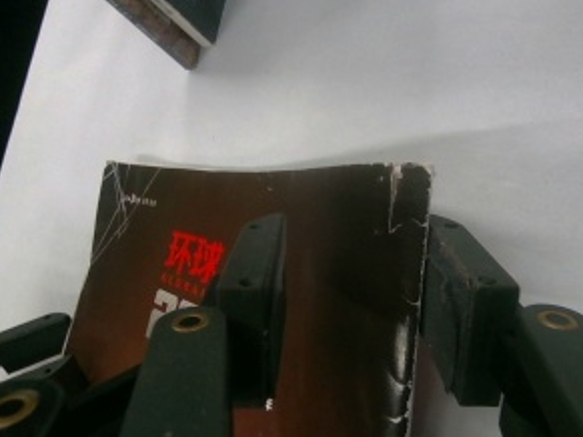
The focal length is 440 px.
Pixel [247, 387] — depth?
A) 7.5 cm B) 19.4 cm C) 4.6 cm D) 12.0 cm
A)
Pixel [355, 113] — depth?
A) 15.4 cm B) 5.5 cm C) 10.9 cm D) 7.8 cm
A)
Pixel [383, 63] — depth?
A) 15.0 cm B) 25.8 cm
A)
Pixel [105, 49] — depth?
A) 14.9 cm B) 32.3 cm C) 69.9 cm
B)
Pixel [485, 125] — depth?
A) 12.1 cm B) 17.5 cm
A)
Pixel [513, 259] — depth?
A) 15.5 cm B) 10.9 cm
B)
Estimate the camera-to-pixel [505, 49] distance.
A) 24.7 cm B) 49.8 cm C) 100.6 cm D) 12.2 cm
D)
